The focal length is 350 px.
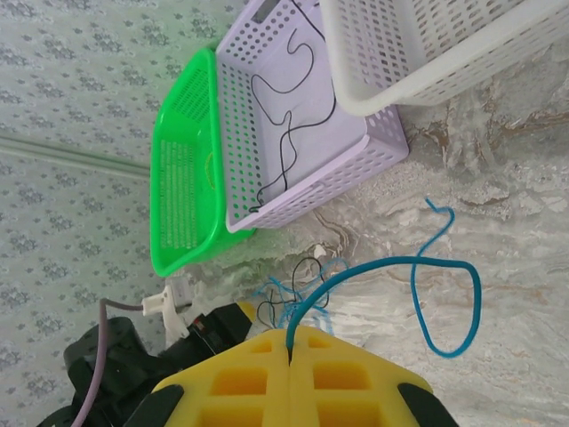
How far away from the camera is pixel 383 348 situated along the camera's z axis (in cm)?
35.9

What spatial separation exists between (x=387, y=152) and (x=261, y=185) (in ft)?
0.79

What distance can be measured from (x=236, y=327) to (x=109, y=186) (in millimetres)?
662

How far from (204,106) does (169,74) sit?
0.300 ft

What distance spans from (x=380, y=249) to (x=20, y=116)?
2.657ft

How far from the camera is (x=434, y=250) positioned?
33.2 cm

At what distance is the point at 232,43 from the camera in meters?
0.58

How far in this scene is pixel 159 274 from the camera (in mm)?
613

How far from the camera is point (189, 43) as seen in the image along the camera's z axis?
63.9 centimetres

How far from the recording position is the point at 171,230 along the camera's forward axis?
0.68m

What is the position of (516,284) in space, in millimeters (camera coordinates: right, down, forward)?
(185, 56, 275)

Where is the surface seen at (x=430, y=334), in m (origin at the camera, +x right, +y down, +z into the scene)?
(0.136, 0.112, 0.323)

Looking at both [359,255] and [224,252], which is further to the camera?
[224,252]

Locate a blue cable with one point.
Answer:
(391, 260)

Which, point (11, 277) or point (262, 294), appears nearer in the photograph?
point (262, 294)

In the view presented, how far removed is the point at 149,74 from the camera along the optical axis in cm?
69.1

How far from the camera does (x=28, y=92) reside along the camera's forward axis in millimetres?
692
